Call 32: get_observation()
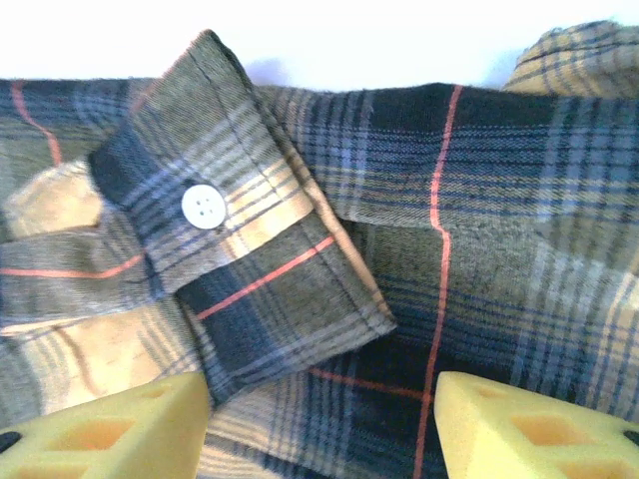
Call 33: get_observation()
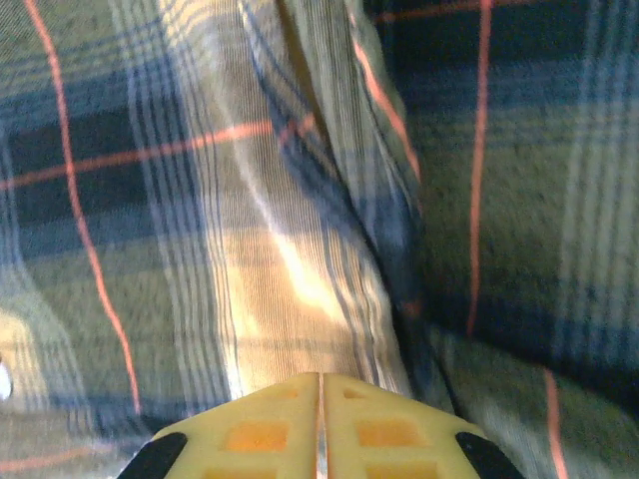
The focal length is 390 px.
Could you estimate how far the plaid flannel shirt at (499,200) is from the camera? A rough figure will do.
96 mm
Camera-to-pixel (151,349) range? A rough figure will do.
126 mm
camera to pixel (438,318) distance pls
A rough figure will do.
105 mm
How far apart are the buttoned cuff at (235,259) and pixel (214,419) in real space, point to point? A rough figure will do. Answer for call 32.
61 mm
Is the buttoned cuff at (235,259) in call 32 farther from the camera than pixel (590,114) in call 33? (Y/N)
Y
